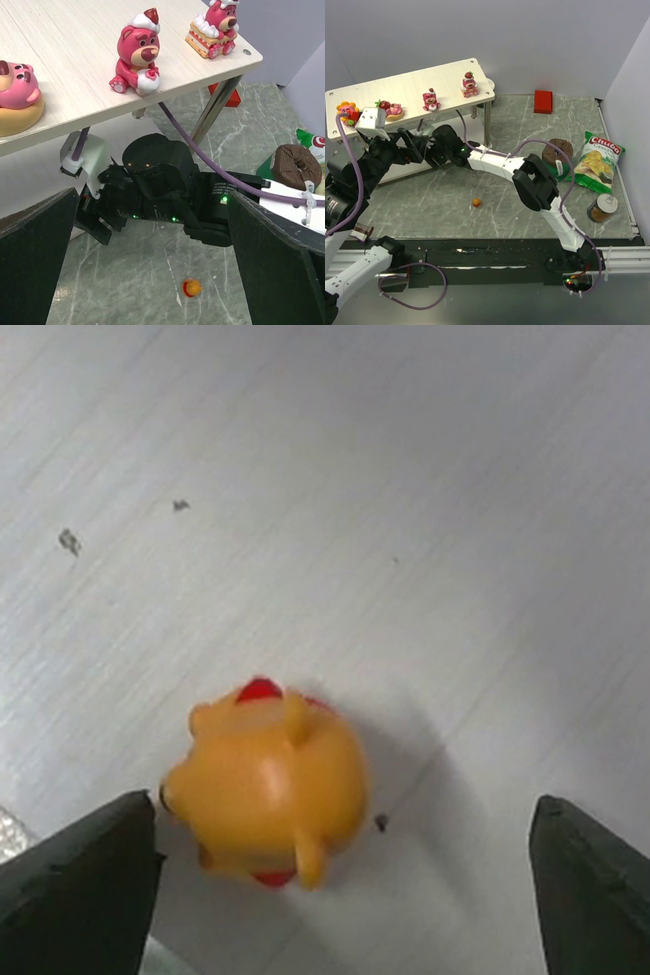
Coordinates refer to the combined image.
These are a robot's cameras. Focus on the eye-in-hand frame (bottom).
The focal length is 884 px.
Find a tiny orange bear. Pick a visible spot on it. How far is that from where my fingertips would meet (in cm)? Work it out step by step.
Where the fingertips would meet: at (341, 817), depth ≈ 14.9 cm
Tiny orange bear: at (270, 786), depth ≈ 12.7 cm
Ahead = object depth - fingertip depth = 12.7 - 14.9 = -2.2 cm
Right of the fingertips ≈ -1.0 cm
Down from the fingertips ≈ -0.7 cm
Distance = √(ahead² + right² + down²) = √((-2.2)² + (-1.0)² + (-0.7)²) = 2.5 cm
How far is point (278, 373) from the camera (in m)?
0.161
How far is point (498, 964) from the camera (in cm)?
15.4
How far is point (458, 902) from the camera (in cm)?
15.5
